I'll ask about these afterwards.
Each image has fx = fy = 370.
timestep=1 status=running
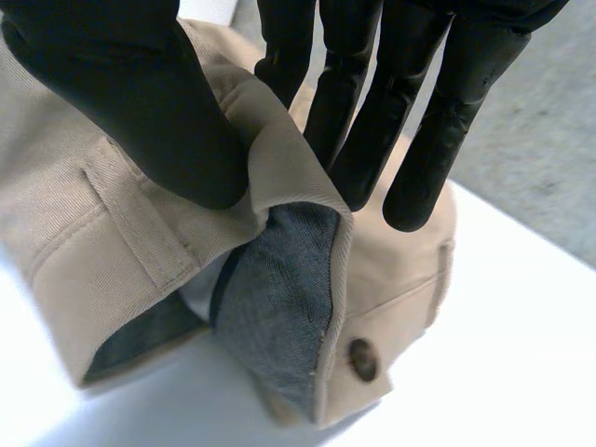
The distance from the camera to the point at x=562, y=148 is 0.585 m.
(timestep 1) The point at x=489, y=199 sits 0.659 m from the camera.
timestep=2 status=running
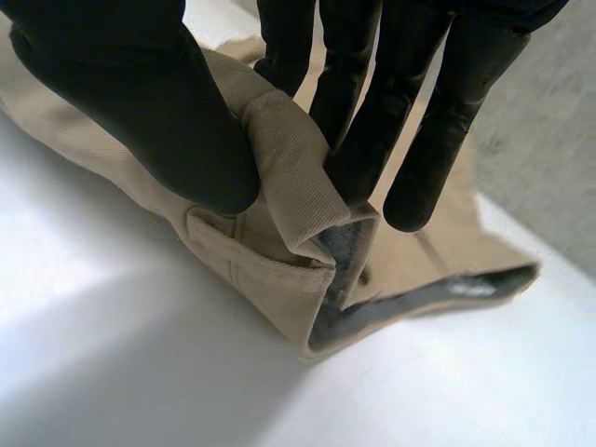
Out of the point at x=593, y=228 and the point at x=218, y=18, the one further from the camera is the point at x=218, y=18.
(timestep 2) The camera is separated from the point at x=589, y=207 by 0.539 m.
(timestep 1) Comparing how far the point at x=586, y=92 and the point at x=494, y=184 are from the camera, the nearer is the point at x=586, y=92.
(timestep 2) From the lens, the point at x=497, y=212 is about 0.588 m away.
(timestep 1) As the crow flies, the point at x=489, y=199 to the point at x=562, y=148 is 0.135 m.
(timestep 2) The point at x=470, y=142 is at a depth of 0.607 m.
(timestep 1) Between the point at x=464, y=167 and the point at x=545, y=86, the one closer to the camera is the point at x=545, y=86.
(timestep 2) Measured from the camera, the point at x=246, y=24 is 0.712 m away.
